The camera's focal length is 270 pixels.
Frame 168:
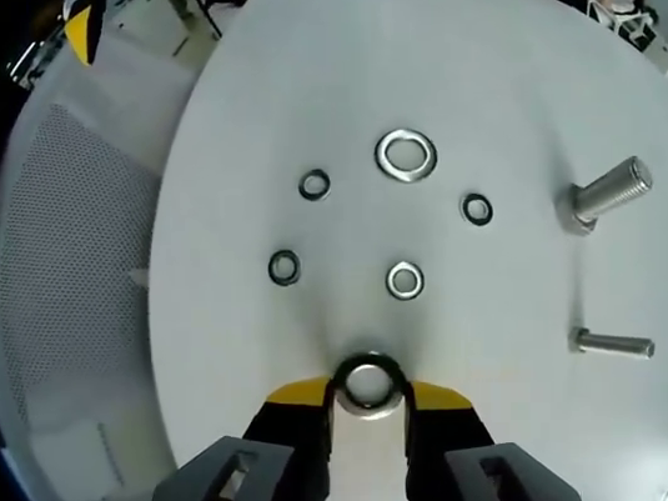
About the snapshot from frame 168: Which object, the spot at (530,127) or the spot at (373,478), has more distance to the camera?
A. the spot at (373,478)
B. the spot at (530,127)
B
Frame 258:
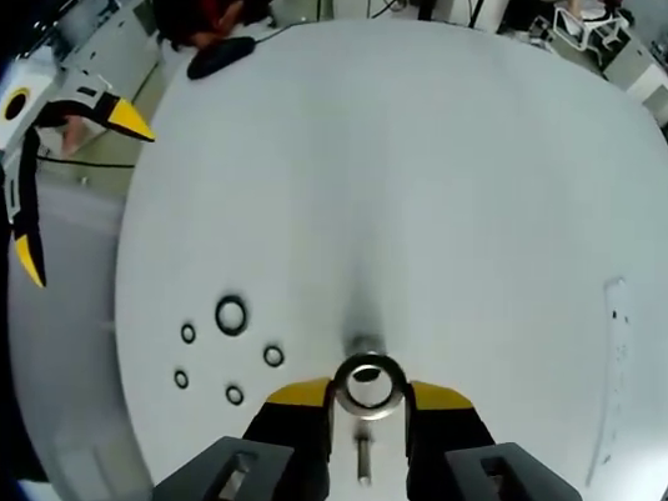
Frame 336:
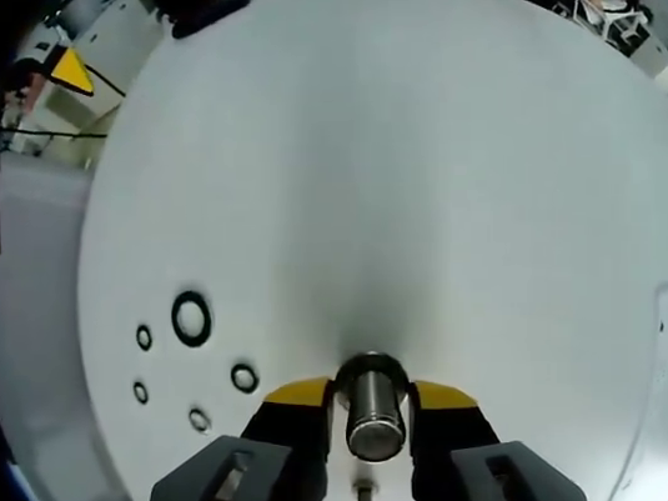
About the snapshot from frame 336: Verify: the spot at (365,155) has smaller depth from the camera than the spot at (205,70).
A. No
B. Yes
B
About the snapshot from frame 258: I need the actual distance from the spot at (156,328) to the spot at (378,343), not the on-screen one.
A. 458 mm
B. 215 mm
B
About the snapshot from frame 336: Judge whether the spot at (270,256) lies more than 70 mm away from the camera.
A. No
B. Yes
B
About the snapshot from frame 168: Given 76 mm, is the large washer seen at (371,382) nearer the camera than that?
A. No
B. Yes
A
